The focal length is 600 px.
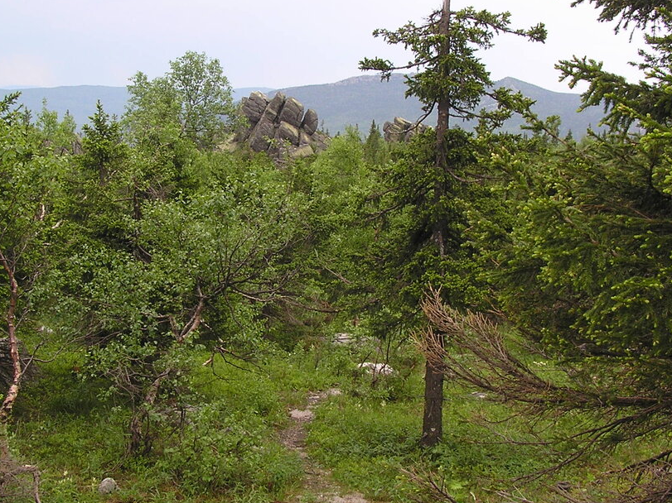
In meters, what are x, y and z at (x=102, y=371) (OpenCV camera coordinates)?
(-5.73, 2.94, 14.43)

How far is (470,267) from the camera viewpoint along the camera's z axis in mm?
14729

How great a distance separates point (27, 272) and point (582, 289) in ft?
45.5

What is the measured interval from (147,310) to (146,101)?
143ft

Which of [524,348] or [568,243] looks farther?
[524,348]

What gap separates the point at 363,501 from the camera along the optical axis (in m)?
14.6

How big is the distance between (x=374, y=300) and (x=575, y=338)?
893cm

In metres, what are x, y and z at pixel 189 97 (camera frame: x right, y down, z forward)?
(-16.24, -17.09, 64.27)

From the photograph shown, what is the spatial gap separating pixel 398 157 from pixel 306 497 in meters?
8.83

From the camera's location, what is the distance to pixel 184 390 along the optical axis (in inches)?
667

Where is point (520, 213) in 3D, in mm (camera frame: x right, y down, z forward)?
(2086, -446, 6891)

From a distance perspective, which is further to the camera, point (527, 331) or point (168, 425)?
point (168, 425)

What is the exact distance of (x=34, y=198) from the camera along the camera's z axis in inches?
524

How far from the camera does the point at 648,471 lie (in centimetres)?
831

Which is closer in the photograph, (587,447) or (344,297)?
(587,447)

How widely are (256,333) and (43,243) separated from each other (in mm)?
6039

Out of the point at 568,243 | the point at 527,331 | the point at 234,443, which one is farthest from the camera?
the point at 234,443

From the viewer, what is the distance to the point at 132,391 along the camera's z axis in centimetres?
1465

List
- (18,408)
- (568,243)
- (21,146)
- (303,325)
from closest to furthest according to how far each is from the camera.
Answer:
(568,243) < (21,146) < (18,408) < (303,325)

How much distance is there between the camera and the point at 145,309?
1475 cm

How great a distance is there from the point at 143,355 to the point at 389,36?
1011cm

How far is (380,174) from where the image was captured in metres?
16.1

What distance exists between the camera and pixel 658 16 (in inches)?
322
